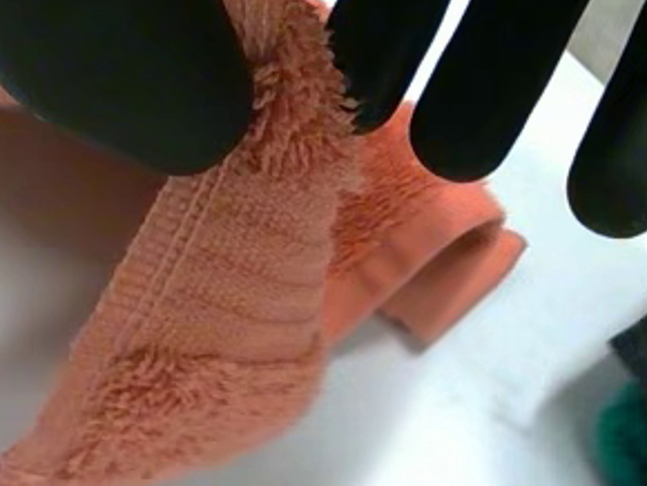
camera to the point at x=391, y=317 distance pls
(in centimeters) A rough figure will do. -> I'd say 31 cm.
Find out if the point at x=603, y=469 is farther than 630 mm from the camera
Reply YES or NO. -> NO
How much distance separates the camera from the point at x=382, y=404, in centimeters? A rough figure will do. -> That's 28 cm.
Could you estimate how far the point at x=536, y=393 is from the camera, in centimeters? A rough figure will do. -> 33 cm from the camera.
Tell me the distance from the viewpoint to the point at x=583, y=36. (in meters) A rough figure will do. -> Looks like 0.63 m.
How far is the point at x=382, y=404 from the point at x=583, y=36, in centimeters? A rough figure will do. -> Just about 44 cm.
